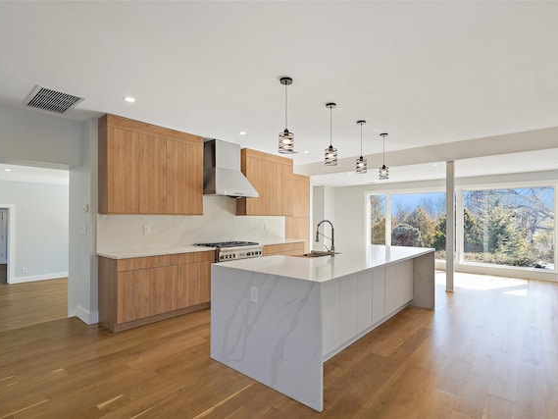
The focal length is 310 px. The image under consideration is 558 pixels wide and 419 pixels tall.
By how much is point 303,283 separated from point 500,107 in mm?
3023

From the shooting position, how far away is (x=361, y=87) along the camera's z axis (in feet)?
9.46

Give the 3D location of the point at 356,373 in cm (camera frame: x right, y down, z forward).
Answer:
(65, 136, 254)

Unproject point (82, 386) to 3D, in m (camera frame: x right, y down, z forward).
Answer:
(-1.50, 1.35, 2.41)

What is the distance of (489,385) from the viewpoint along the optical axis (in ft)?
7.66

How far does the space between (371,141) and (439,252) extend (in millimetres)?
4697

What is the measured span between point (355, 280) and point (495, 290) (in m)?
3.95

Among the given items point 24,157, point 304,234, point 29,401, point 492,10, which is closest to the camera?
point 492,10

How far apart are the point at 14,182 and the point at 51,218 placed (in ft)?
3.26

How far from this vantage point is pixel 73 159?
3.96m

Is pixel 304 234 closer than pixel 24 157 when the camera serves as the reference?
No

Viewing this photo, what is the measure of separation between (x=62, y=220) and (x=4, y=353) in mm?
4937

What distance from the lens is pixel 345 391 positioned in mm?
2288

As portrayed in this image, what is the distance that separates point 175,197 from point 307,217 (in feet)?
13.0

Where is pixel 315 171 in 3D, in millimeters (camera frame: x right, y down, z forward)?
(848, -884, 7104)

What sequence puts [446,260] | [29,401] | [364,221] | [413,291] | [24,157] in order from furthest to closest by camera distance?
1. [364,221]
2. [446,260]
3. [413,291]
4. [24,157]
5. [29,401]

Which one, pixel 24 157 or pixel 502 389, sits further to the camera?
pixel 24 157

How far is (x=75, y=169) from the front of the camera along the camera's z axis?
4168 millimetres

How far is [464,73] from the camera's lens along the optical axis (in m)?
2.56

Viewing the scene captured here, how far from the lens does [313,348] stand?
2.11 metres

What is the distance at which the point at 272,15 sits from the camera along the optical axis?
187cm

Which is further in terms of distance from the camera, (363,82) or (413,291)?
(413,291)

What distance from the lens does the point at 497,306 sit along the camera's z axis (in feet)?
14.4
